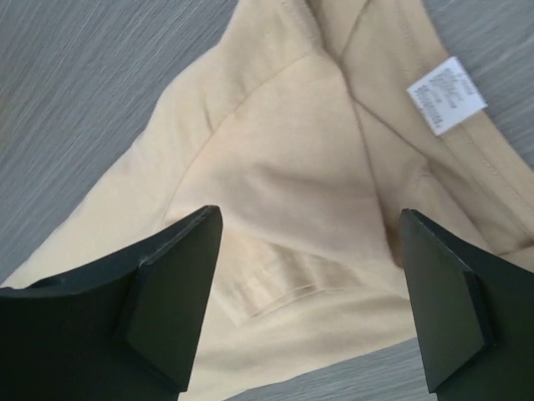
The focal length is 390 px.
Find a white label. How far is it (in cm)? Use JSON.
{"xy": [446, 94], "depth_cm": 20.5}
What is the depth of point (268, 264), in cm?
28.2
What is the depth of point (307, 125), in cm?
24.6
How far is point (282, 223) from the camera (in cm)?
25.2
